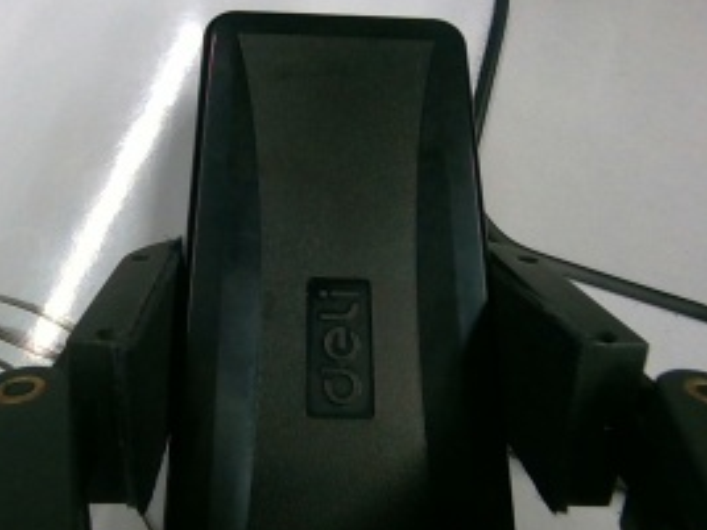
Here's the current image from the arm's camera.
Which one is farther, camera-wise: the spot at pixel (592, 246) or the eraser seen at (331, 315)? the spot at pixel (592, 246)
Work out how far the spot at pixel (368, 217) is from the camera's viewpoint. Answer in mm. about 84 mm
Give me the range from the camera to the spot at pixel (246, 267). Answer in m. about 0.079 m
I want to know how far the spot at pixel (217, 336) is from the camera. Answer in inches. about 3.0 in
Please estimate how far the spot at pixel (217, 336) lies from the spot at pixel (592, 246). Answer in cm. about 9.4 cm
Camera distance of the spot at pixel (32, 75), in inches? about 4.9 in
